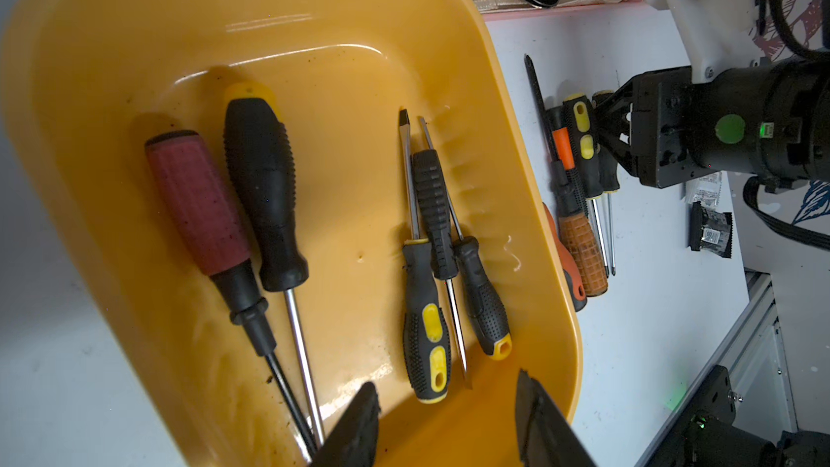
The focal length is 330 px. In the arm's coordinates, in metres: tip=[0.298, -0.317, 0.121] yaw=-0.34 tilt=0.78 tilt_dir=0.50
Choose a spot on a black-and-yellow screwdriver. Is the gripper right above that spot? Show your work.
Black-and-yellow screwdriver: at (425, 326)
Where the gripper would land: (345, 319)
Offset right in the picture ≈ 0.036 m
Offset up in the picture ≈ -0.004 m
Picture right, in the arm's axes = (cos(yaw), sin(yaw)) = (cos(-0.34), sin(-0.34)) = (0.943, -0.333)
Picture up, in the arm's axes = (-sin(yaw), cos(yaw)) = (0.333, 0.943)
Move = offset right × picture right + offset up × picture up = 0.036 × (0.943, -0.333) + (-0.004) × (0.333, 0.943) = (0.033, -0.016) m
New position = tip + move = (0.298, -0.317) + (0.033, -0.016) = (0.331, -0.333) m
Distance to move = √(0.033² + (-0.016)²) = 0.037 m
Lined up (within 0.02 m)? 0.037 ≥ 0.02, so no
